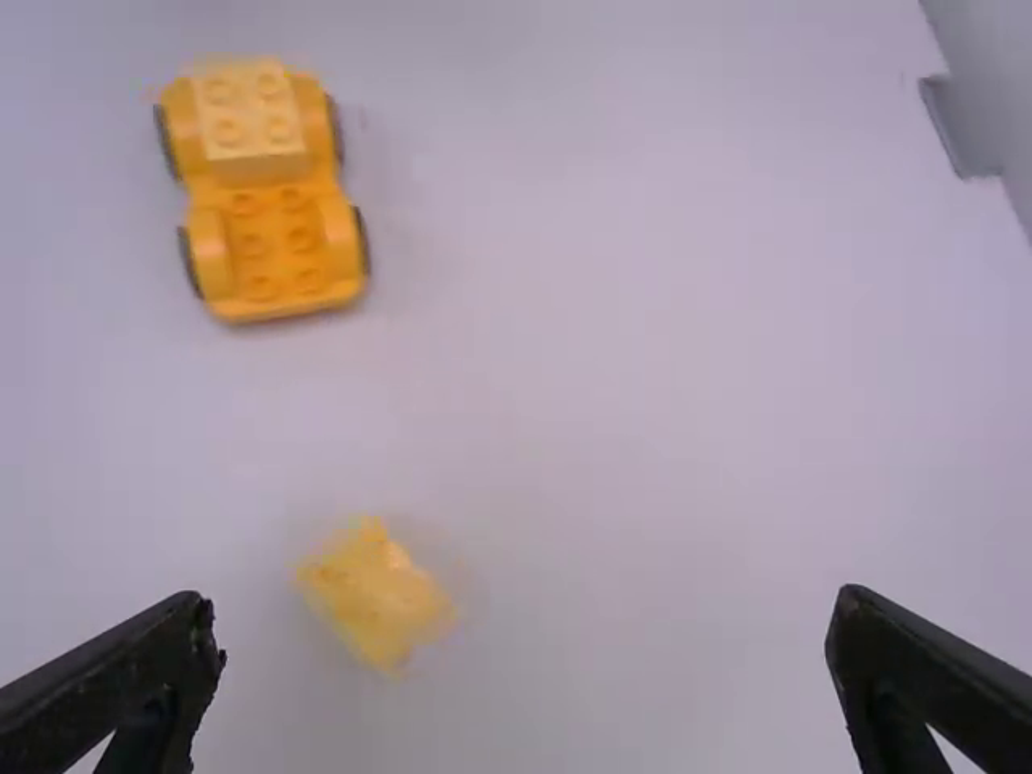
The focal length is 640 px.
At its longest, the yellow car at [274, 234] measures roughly 3.4 inches.
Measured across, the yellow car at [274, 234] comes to 2.0 inches.
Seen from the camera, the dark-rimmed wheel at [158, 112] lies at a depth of 8.4 inches.
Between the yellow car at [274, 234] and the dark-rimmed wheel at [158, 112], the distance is 2.2 inches.
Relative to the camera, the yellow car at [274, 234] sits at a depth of 8.8 inches.
